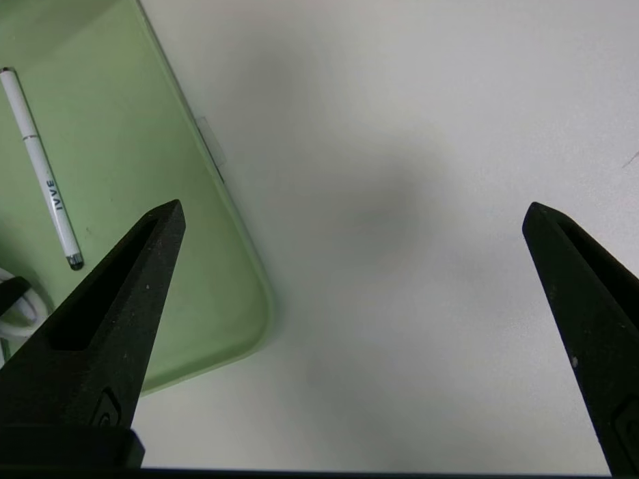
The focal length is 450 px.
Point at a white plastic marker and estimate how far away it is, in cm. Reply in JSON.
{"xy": [7, 75], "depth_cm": 28.6}
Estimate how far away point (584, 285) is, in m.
0.087
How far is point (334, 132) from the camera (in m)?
0.243
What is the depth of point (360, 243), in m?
0.247
